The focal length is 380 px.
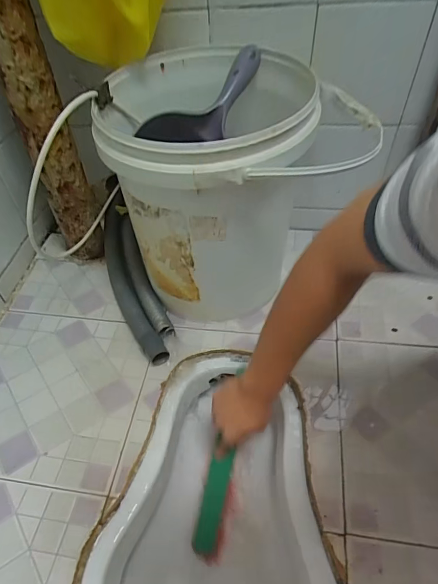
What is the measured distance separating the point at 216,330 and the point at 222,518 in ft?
1.009

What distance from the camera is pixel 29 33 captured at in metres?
0.556

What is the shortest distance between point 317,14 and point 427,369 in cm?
53.0

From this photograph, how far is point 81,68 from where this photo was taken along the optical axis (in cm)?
58.5

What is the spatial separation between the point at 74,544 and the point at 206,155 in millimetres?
478

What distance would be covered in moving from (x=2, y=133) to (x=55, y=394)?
1.468 ft

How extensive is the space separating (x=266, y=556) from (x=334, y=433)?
0.720 ft

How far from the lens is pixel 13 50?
55.4 cm

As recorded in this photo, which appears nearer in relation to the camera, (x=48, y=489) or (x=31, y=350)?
(x=48, y=489)

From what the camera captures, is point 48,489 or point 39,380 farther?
point 39,380

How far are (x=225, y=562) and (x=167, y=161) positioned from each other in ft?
1.820

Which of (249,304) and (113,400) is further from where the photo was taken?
(249,304)

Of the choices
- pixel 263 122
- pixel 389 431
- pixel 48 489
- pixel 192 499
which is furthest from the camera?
pixel 263 122

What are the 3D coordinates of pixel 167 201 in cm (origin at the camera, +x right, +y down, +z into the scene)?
(-6.3, -10.3, 48.1)

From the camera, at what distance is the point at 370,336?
0.622 m

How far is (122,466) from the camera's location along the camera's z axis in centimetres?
48.0

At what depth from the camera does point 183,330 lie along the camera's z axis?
2.135 feet

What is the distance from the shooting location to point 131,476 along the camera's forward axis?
0.475 m

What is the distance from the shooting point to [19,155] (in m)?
0.708

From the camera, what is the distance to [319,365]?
58.6 cm

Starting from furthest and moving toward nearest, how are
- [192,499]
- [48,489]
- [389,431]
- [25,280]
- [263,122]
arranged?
1. [25,280]
2. [263,122]
3. [192,499]
4. [389,431]
5. [48,489]

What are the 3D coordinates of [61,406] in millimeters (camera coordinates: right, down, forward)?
(-242, 178, 543)

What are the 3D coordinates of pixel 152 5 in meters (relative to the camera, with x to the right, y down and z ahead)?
(-0.102, -0.417, 0.650)
